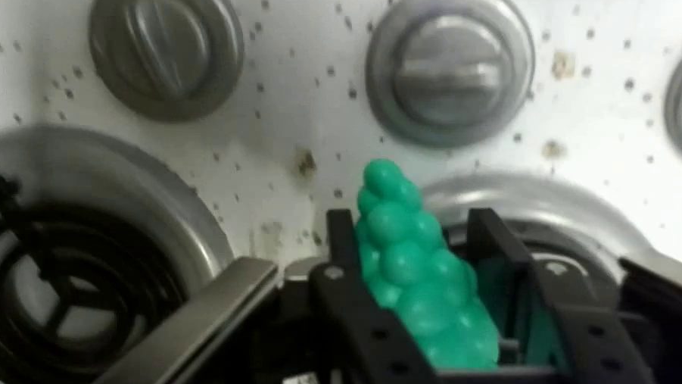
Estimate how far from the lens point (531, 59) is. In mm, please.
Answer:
The depth is 177 millimeters.
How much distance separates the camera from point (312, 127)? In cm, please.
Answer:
Depth: 19.7 centimeters.
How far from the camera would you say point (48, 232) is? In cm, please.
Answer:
21.3 centimeters.
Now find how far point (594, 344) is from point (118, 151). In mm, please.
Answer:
Straight line: 171 millimeters.
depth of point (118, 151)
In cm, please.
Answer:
Maybe 20.4 centimeters.
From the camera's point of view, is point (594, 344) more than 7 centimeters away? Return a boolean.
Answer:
true
